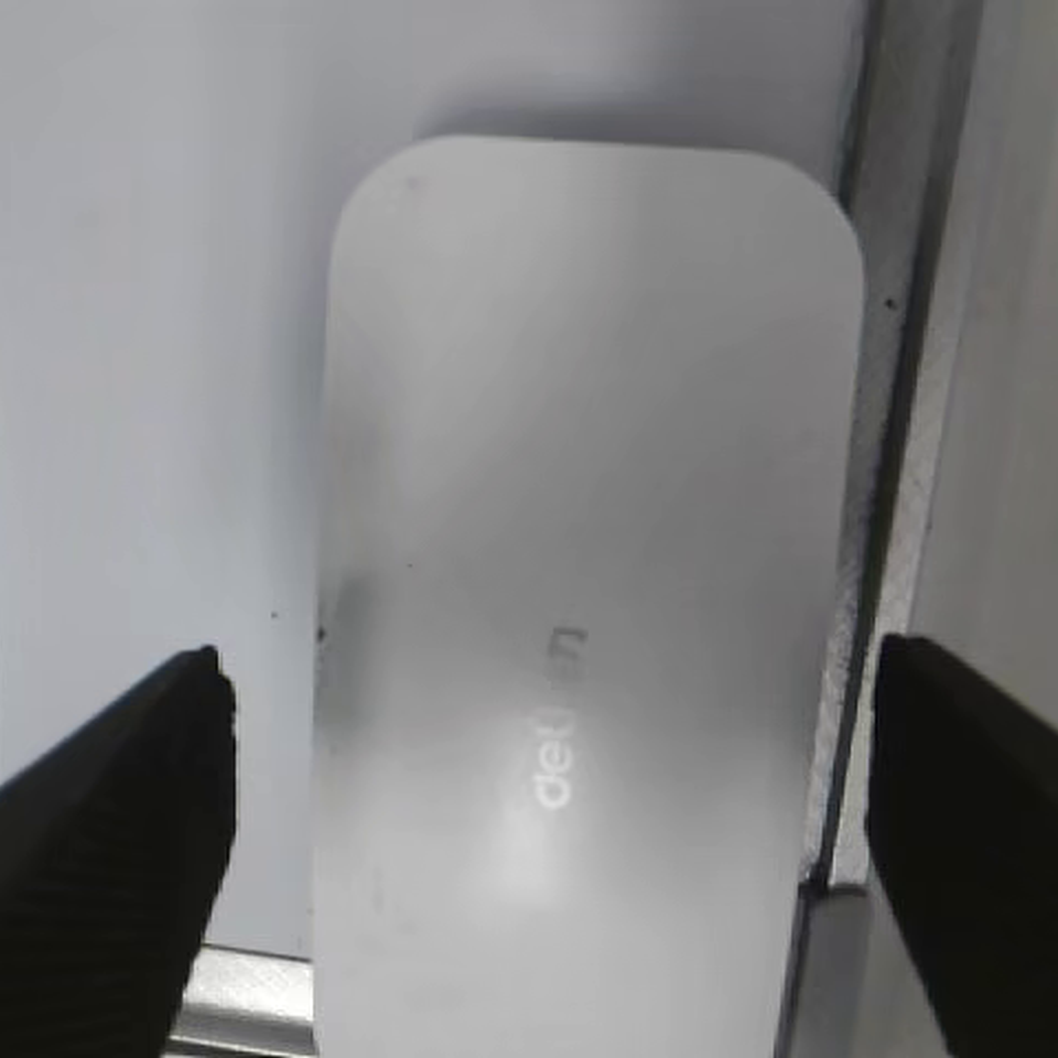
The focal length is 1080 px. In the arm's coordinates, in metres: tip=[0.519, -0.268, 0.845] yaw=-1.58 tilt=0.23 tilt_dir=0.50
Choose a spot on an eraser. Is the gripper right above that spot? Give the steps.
Eraser: at (587, 596)
Where the gripper would land: (560, 656)
Gap right in the image ≈ 0.003 m
Gap up in the image ≈ 0.008 m
Image right, in the arm's axes = (cos(yaw), sin(yaw)) = (cos(-1.58), sin(-1.58)) = (-0.009, -1.000)
Image up, in the arm's axes = (-sin(yaw), cos(yaw)) = (1.000, -0.009)
Move = gap right × image right + gap up × image up = 0.003 × (-0.009, -1.000) + 0.008 × (1.000, -0.009) = (0.008, -0.003) m
New position = tip + move = (0.519, -0.268) + (0.008, -0.003) = (0.527, -0.271) m
Length of the move = √(0.008² + (-0.003)²) = 0.009 m
Lined up (within 0.02 m)? 0.009 < 0.02, so yes
